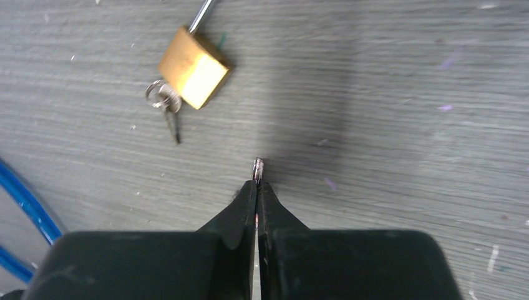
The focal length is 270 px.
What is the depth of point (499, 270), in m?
0.13
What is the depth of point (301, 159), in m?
0.14
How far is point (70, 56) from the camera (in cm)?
16.2
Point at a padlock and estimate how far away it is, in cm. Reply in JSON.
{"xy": [193, 67], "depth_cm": 12.3}
